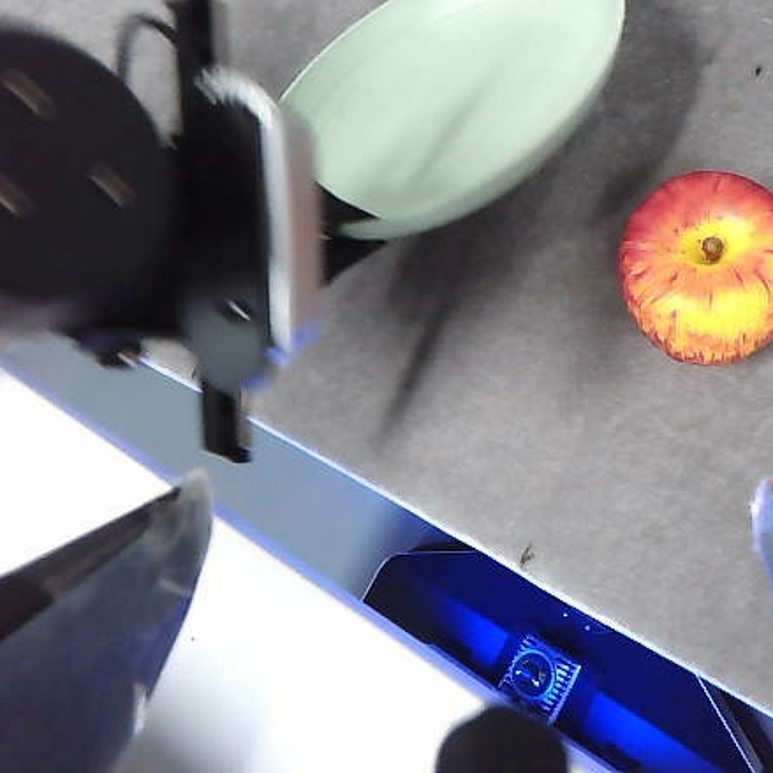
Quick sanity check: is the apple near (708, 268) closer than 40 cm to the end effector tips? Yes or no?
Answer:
Yes
